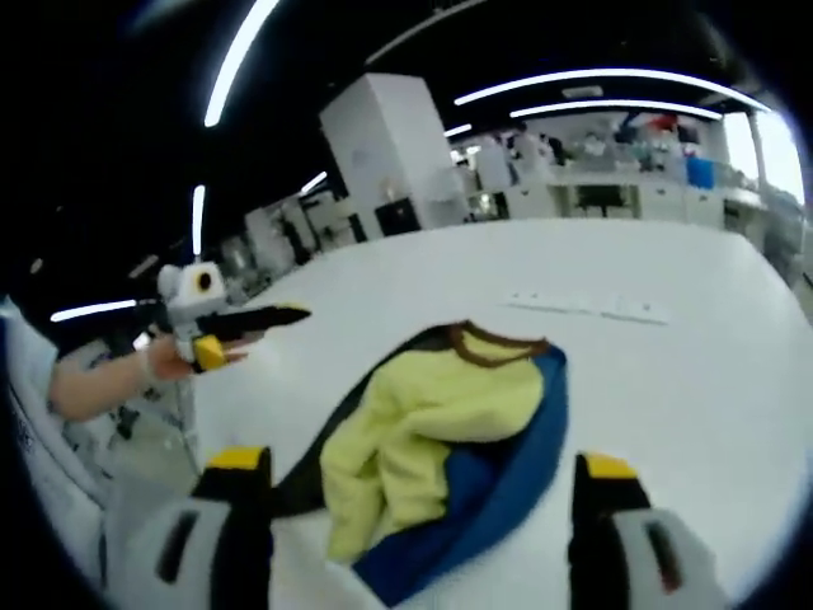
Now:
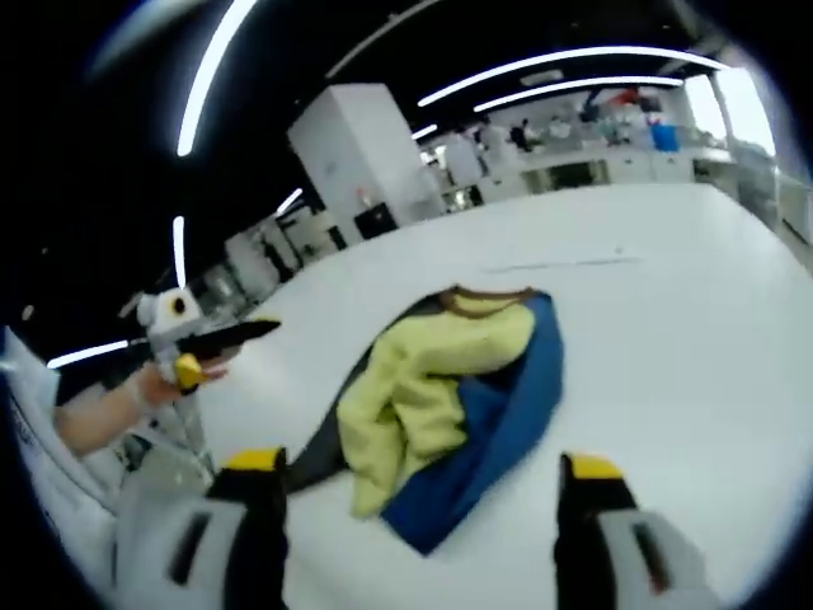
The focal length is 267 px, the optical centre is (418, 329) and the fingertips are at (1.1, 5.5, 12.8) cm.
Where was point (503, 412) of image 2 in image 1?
[490, 491]
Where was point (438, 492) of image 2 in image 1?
[410, 559]
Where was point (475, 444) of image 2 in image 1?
[455, 519]
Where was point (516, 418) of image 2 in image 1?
[503, 498]
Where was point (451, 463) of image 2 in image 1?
[427, 533]
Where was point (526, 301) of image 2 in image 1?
[538, 358]
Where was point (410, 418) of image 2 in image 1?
[391, 485]
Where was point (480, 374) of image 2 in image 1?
[475, 442]
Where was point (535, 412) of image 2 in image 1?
[523, 494]
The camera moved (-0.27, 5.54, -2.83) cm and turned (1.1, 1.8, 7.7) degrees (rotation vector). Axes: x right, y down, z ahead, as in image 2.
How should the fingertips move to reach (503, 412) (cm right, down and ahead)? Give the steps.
In image 1: (490, 491)
Lens distortion: too large to triangulate
Depth ≈ 19.7 cm
Right of the camera ≈ 6.8 cm
Down from the camera ≈ 6.5 cm
From the fingertips = (right, down, depth) - fingertips = (6.8, 6.5, 19.7) - (1.1, 5.5, 12.8) = (5.7, 1.0, 6.9) cm
Would the fingertips close on that exact spot? no
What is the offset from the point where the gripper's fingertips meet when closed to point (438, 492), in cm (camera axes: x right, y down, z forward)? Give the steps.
In image 1: (410, 559)
Lens distortion: too large to triangulate
Depth ≈ 17.0 cm
Right of the camera ≈ 1.5 cm
Down from the camera ≈ 12.0 cm
From the fingertips = (right, down, depth) - fingertips = (1.5, 12.0, 17.0) - (1.1, 5.5, 12.8) = (0.4, 6.5, 4.2) cm
Would the fingertips close on that exact spot? no
